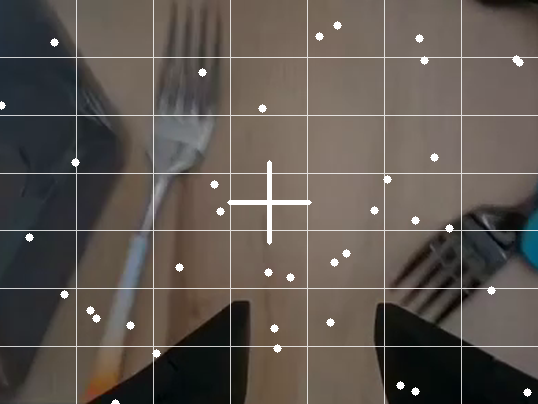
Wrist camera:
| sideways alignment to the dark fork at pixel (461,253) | 0.050 meters right |
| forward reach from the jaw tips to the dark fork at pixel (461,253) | 0.041 meters |
